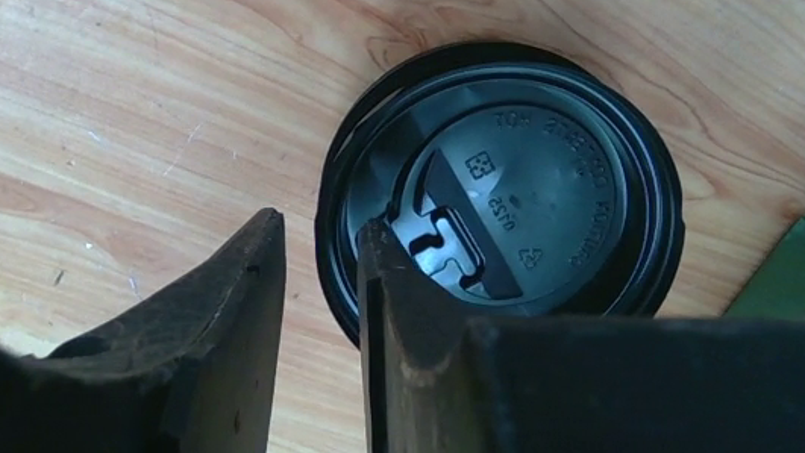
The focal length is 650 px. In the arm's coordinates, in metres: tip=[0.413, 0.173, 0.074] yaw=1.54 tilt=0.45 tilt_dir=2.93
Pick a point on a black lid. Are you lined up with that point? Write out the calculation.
Black lid: at (510, 164)
Spot straight below the gripper: (316, 193)
Error right in the image ~ 0.049 m
Error up in the image ~ 0.005 m
Image right, in the arm's axes = (cos(yaw), sin(yaw)) = (cos(1.54), sin(1.54)) = (0.031, 1.000)
Image up, in the arm's axes = (-sin(yaw), cos(yaw)) = (-1.000, 0.031)
Move = error right * image right + error up * image up = 0.049 * (0.031, 1.000) + 0.005 * (-1.000, 0.031) = (-0.003, 0.049) m
New position = tip + move = (0.413, 0.173) + (-0.003, 0.049) = (0.410, 0.222) m
Length of the move = sqrt((-0.003)**2 + 0.049**2) = 0.049 m
Lined up (within 0.02 m)? 0.049 >= 0.02, so no
